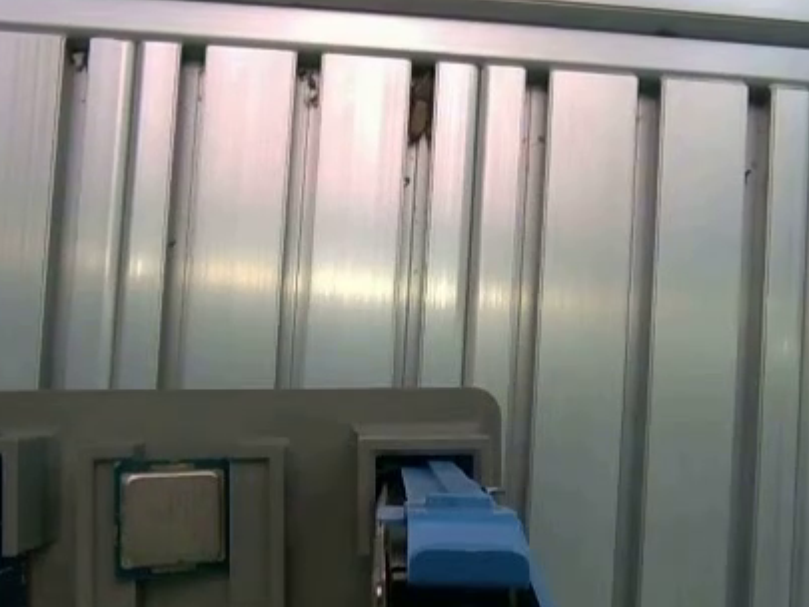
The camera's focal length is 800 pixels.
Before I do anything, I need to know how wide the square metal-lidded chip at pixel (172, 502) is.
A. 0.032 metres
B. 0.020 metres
A
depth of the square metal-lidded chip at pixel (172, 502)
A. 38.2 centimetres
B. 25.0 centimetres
B
